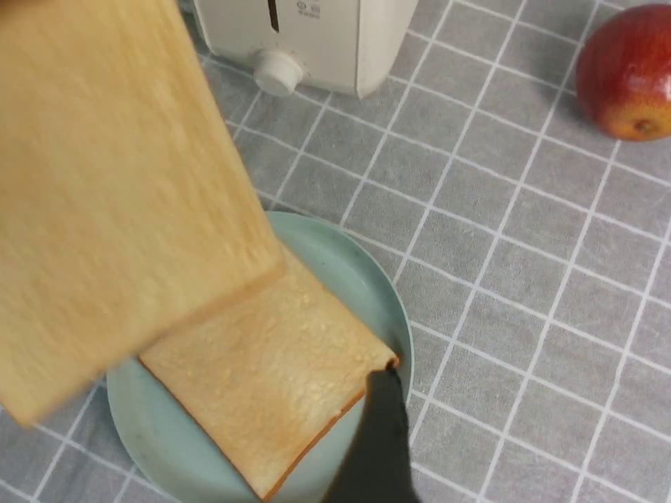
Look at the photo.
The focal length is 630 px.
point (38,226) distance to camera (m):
0.216
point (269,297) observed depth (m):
0.378
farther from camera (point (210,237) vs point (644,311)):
point (644,311)
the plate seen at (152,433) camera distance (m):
0.379
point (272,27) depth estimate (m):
0.382
